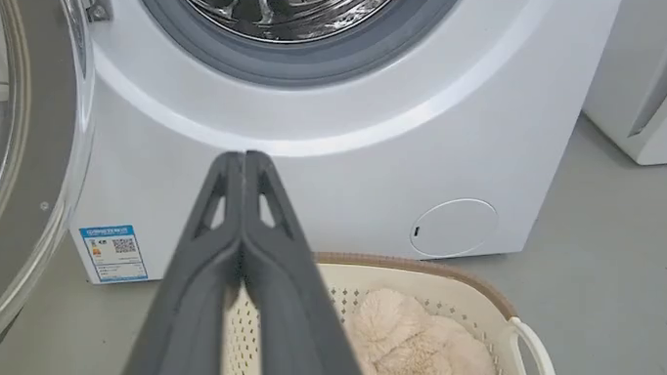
The surface at (97, 0) lies at roughly 15.8 inches from the camera.
As far as I can tell, the surface at (639, 276) is 29.2 inches from the camera.
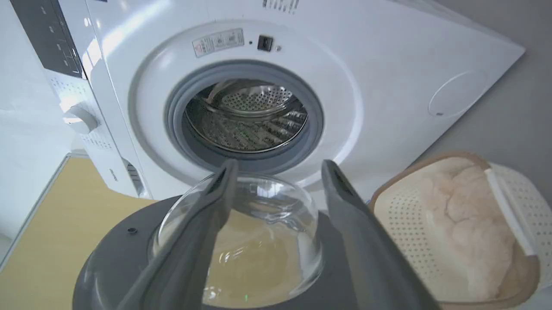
The surface at (498, 56) lies at roughly 14.3 inches from the camera.
As far as I can tell, the surface at (185, 173) is 22.5 inches from the camera.
